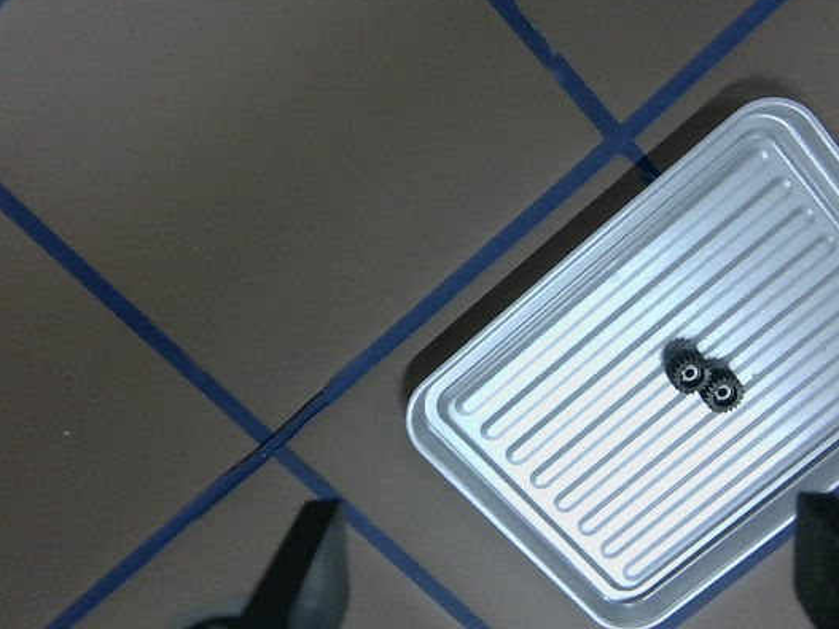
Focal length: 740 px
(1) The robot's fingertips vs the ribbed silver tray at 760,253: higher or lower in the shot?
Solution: lower
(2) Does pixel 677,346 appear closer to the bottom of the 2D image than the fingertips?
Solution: no
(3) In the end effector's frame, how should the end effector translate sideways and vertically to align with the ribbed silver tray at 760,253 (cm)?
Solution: right by 11.6cm, up by 3.4cm
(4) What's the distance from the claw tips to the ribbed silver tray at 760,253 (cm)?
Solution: about 25.7cm
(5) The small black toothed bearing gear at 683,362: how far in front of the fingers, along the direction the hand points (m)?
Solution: about 0.222m
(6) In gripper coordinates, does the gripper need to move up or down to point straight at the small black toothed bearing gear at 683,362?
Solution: down
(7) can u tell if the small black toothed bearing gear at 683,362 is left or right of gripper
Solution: right
